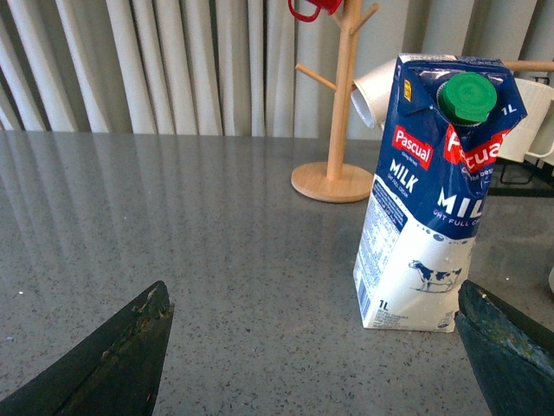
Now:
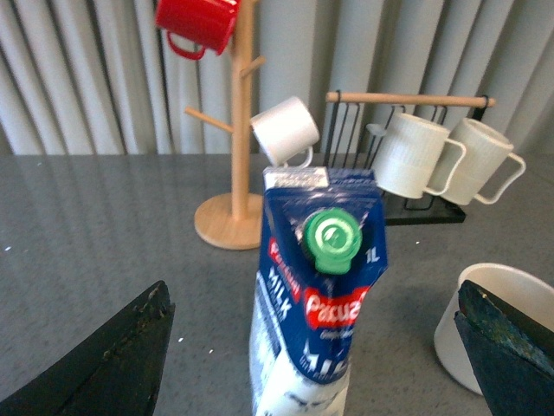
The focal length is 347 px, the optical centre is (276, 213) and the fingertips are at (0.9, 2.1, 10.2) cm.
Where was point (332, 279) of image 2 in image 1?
[468, 132]
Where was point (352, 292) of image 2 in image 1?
[490, 138]
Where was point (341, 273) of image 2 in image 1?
[480, 121]
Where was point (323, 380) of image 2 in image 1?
[458, 227]
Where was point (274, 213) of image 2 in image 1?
[412, 78]
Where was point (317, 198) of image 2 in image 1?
[451, 67]
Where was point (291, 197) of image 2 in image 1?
[427, 67]
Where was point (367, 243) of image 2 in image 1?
[501, 104]
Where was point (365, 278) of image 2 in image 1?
[504, 124]
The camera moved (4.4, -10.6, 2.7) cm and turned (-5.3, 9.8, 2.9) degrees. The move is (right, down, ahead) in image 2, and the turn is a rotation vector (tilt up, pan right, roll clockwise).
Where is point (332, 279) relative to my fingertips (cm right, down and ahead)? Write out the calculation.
Match in image 1: (468, 132)
Lens distortion: small
With the camera's turn undone = (468, 132) rotated by (5.3, -9.8, -2.9) degrees = (396, 97)
Disparity in y = 97 - 279 = -182 px
Pixels from centre = 97 - 213 = -116 px
Depth = (focal length * move down - pixels from centre * move ahead) / disparity = (347 * (-10.6) - (-116) * 2.7) / (-182) = (-3678.2 - (-313.2)) / (-182) = -3365 / (-182) = 18.5 cm
Right of the camera = (x - centre x) * depth / focal length = (332 - 276) * 18.5 / 347 = 3.0 cm
Down from the camera = (y - centre y) * depth / focal length = (279 - 213) * 18.5 / 347 = 3.5 cm
From the fingertips = (right, down, depth) - fingertips = (3.0, 3.5, 18.5) - (0.9, 2.1, 10.2) = (2.1, 1.4, 8.3) cm
Would the fingertips close on that exact spot? no
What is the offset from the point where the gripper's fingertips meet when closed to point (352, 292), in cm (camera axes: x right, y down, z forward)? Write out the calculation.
Match in image 1: (490, 138)
Lens distortion: small
With the camera's turn undone = (490, 138) rotated by (5.3, -9.8, -2.9) degrees = (415, 103)
Disparity in y = 103 - 292 = -189 px
Pixels from centre = 103 - 213 = -110 px
Depth = (focal length * move down - pixels from centre * move ahead) / disparity = (347 * (-10.6) - (-110) * 2.7) / (-189) = (-3678.2 - (-297)) / (-189) = -3381.2 / (-189) = 17.9 cm
Right of the camera = (x - centre x) * depth / focal length = (352 - 276) * 17.9 / 347 = 3.9 cm
Down from the camera = (y - centre y) * depth / focal length = (292 - 213) * 17.9 / 347 = 4.1 cm
From the fingertips = (right, down, depth) - fingertips = (3.9, 4.1, 17.9) - (0.9, 2.1, 10.2) = (3.0, 2.0, 7.7) cm
Would the fingertips close on that exact spot? no
